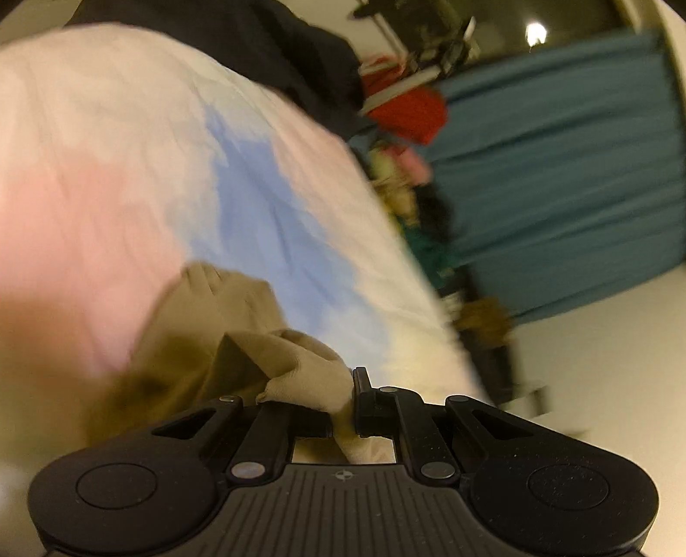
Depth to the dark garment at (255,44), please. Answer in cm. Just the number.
34.9
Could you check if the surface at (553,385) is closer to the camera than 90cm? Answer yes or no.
no
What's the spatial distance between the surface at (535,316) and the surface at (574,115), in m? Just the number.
1.377
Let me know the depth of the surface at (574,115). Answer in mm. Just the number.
1162
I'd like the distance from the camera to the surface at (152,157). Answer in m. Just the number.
0.235
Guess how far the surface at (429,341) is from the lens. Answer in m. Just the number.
0.694
